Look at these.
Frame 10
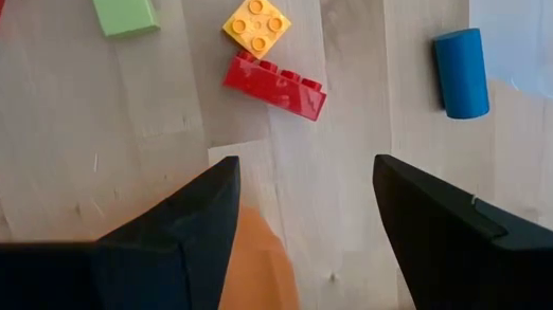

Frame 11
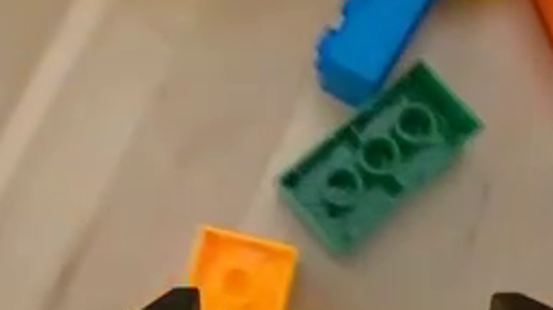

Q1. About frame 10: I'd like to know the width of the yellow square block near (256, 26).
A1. Roughly 3.2 centimetres

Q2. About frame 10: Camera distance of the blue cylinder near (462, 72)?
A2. Roughly 24.3 centimetres

